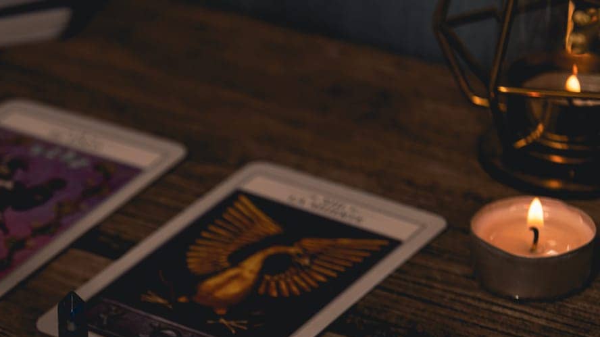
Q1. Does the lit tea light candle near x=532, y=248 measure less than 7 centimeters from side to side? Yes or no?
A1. yes

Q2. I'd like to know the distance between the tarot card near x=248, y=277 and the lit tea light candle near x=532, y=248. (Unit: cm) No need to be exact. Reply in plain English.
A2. From the tarot card near x=248, y=277 to the lit tea light candle near x=532, y=248 it is 9 centimeters.

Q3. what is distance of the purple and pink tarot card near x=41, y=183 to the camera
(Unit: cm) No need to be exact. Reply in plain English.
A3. The distance between the lens and the purple and pink tarot card near x=41, y=183 is 63 centimeters.

